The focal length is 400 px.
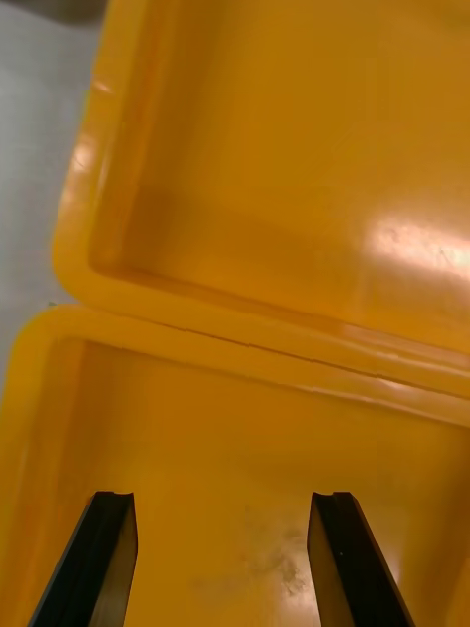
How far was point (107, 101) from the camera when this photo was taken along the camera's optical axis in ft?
0.555

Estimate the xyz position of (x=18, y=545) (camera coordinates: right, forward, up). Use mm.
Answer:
(-124, 219, -133)

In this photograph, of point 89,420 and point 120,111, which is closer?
point 120,111

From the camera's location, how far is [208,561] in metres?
0.264

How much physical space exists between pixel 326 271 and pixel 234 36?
5.95 inches

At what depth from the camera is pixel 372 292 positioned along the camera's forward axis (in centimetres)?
25.9

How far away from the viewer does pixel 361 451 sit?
0.888 feet

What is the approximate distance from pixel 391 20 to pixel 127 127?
17.8 cm

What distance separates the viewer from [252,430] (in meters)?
0.259

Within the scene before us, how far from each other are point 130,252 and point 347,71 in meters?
0.174

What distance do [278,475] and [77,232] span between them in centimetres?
19.9

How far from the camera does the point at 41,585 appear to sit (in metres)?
0.252

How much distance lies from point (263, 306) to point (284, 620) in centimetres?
22.6

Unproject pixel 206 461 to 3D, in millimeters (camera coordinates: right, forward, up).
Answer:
(-19, 257, -97)

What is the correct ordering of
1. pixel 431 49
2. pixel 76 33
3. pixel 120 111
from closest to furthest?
pixel 120 111 < pixel 76 33 < pixel 431 49

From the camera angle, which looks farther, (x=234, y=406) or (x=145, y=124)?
(x=234, y=406)

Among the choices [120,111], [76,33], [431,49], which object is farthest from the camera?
[431,49]

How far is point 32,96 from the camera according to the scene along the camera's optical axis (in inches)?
8.76

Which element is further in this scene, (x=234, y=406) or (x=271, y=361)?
(x=234, y=406)

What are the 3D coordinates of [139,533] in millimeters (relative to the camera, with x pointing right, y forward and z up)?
(-62, 250, -142)

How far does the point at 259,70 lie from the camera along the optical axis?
0.771 feet

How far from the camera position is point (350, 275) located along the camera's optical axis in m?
0.255

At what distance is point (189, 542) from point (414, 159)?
0.956 ft
